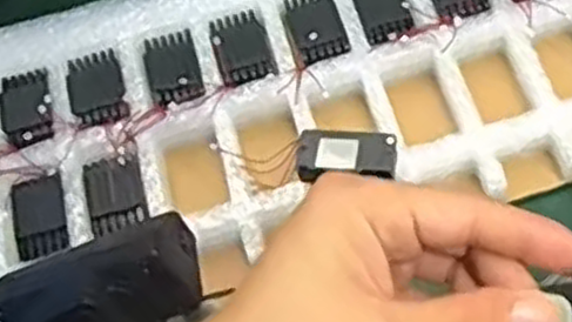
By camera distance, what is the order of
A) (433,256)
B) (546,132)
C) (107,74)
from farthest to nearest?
(107,74) → (546,132) → (433,256)

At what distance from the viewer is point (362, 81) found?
39.1 centimetres

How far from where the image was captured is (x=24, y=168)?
39.0 cm

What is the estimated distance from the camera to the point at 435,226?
0.25 meters

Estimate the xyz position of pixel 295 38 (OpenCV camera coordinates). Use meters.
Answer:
(0.005, -0.057, 0.400)

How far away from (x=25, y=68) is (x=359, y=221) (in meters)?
0.23

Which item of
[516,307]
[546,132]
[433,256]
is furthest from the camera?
[546,132]

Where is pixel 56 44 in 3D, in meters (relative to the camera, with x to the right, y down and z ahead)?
(-0.110, -0.057, 0.422)

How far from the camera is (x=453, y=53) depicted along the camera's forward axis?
1.264 feet

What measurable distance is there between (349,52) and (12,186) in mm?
161

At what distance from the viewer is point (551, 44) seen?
0.40m

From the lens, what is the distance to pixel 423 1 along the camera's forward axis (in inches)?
15.67

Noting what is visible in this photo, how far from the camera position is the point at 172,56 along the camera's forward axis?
0.41m

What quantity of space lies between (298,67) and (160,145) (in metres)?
0.07

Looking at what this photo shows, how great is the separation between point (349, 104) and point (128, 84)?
0.339 ft

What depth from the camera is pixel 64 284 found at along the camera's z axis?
0.30 m

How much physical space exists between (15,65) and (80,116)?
4.8cm

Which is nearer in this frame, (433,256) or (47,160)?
(433,256)

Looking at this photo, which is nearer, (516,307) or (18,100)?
(516,307)

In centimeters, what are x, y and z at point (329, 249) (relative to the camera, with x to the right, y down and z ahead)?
(1.3, 2.6, 24.9)

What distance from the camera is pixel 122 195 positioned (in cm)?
37.7

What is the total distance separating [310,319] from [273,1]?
0.706ft
